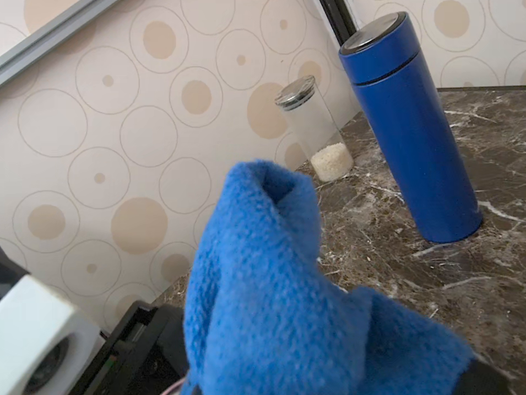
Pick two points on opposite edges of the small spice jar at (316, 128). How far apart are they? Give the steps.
Physical size: about 6.1 cm
Edges: (297, 139), (333, 120)
Apparent size = sqrt((333 - 297)^2 + (139 - 120)^2) = 41 px
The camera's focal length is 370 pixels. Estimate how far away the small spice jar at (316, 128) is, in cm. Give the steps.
Depth = focal length * physical size / apparent size = 370 * 6.1 / 41 = 55.0 cm
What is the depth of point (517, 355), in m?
0.284
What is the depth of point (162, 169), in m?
0.695
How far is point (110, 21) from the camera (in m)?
0.616
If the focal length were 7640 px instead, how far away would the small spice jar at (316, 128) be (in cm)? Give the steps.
Depth = focal length * physical size / apparent size = 7640 * 6.1 / 41 = 1136.7 cm
